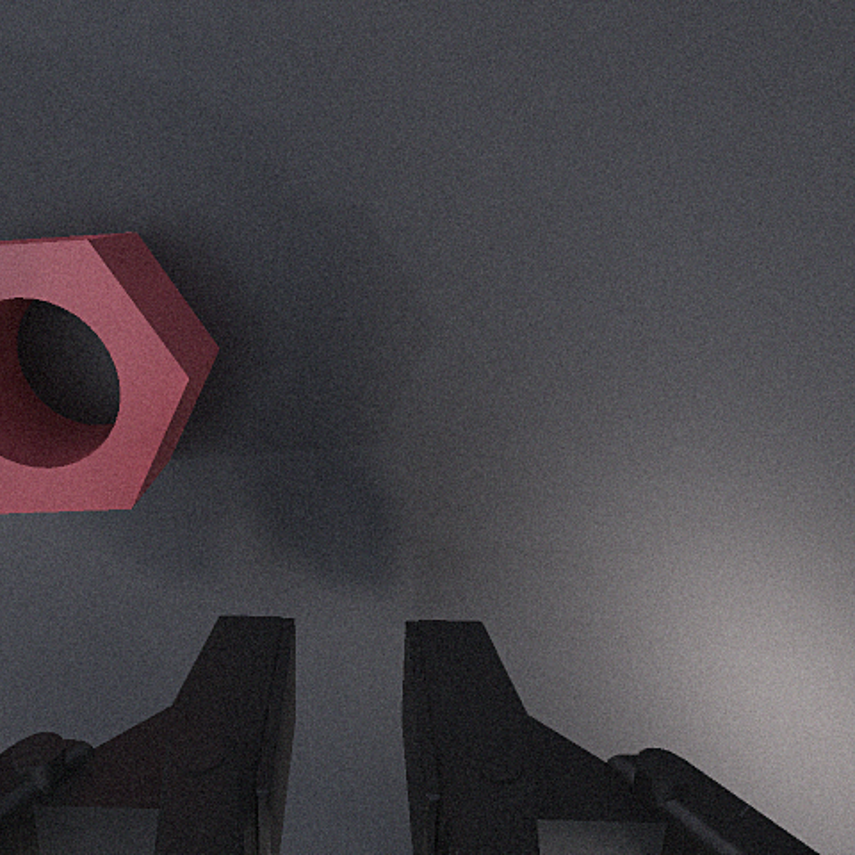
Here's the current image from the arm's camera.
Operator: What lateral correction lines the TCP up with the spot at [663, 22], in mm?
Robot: 36 mm right
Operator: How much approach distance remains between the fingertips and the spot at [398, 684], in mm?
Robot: 15 mm
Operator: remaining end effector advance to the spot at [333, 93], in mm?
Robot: 14 mm
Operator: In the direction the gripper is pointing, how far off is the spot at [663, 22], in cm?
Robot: 1.3 cm
